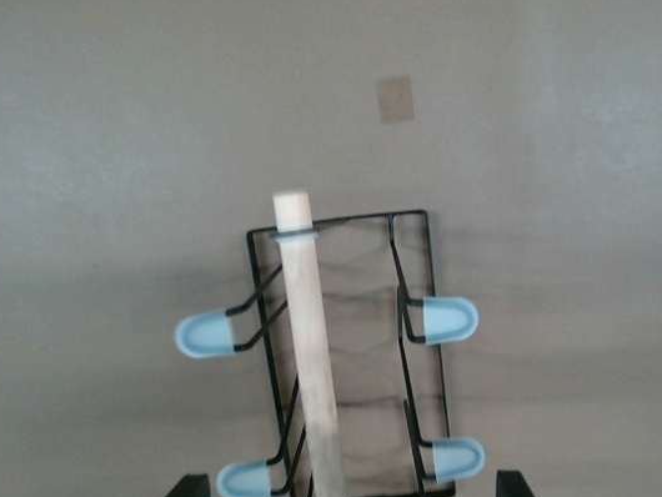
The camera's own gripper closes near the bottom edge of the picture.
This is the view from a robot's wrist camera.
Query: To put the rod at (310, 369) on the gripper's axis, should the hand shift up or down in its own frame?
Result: Go up.
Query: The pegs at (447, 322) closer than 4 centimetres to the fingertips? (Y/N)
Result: N.
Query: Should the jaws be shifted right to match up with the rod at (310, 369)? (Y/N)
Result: N.
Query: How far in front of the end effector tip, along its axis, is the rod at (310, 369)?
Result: 2.8 centimetres more.
